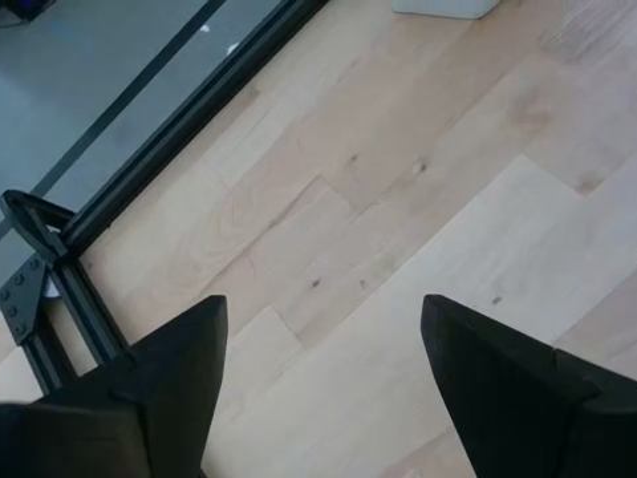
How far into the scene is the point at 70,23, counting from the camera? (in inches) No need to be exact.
Looks like 72 inches.
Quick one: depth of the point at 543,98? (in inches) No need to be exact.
The point at 543,98 sits about 12 inches away.
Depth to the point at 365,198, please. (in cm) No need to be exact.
31 centimeters from the camera.
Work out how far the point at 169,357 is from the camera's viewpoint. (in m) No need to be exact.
I'd say 0.07 meters.
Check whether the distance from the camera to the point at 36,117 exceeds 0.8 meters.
yes
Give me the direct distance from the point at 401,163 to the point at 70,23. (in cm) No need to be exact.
They're about 211 centimeters apart.
